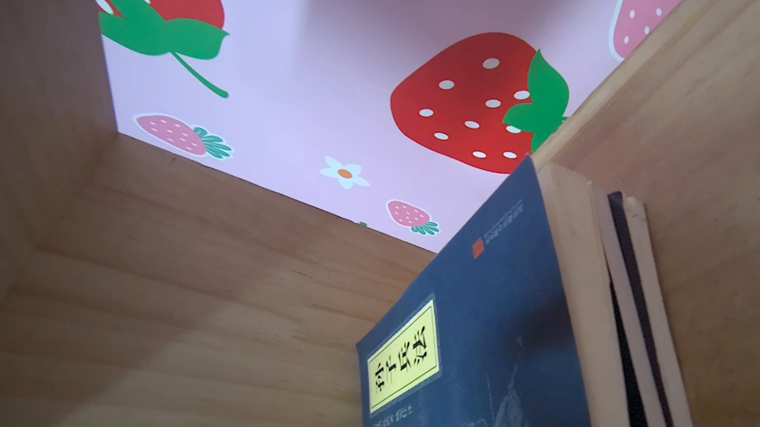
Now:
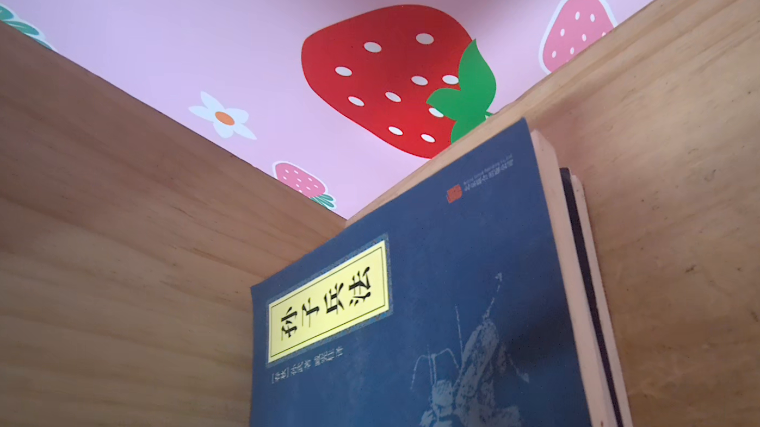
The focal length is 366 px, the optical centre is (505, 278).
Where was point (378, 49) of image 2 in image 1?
[452, 84]
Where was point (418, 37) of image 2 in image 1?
[484, 64]
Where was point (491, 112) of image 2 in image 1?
[567, 116]
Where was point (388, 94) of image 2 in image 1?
[467, 123]
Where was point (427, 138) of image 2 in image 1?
[509, 155]
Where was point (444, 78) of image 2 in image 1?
[515, 95]
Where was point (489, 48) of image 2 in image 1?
[555, 53]
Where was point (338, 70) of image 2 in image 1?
[421, 112]
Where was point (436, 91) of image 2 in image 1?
[510, 109]
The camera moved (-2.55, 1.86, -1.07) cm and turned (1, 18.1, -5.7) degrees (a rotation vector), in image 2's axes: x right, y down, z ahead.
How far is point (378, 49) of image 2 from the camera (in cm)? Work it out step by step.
Same point in image 1: (452, 84)
Lens distortion: small, but non-square pixels can throw off triangulation
Estimated depth ≈ 33.4 cm
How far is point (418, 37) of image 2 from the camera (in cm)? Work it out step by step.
Same point in image 1: (484, 64)
Lens distortion: small, but non-square pixels can throw off triangulation
Estimated depth ≈ 32.2 cm
